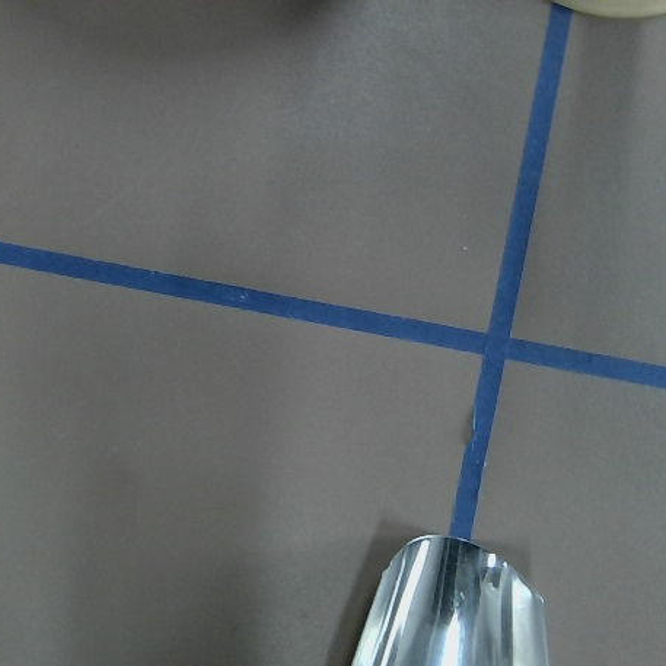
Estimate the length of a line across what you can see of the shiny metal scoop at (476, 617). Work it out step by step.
True size ≈ 7.8 cm
Edges: (367, 617), (544, 617)
Size in pixels = 544 - 367 = 177 px
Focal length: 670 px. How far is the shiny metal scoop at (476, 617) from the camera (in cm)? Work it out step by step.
Distance from the camera = focal length * true size / size in pixels = 670 * 7.8 / 177 = 29.5 cm
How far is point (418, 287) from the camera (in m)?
0.309
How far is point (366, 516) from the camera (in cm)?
30.9
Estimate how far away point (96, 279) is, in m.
0.313
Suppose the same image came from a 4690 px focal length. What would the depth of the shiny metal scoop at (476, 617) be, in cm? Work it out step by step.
Distance from the camera = focal length * true size / size in pixels = 4690 * 7.8 / 177 = 206.7 cm
